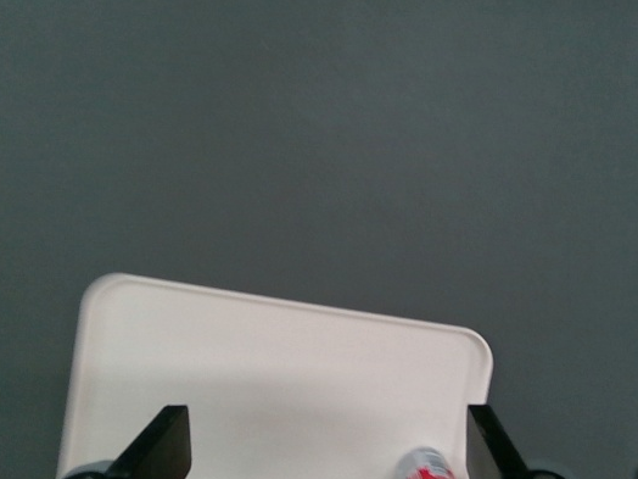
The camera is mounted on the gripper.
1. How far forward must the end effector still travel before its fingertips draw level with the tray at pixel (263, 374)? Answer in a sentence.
The remaining forward travel before the fingers are even with the tray at pixel (263, 374) is 9.7 inches.
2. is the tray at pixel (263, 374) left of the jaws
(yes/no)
yes
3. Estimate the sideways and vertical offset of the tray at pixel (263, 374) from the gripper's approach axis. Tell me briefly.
It's 2.7 inches to the left and 3.4 inches down.
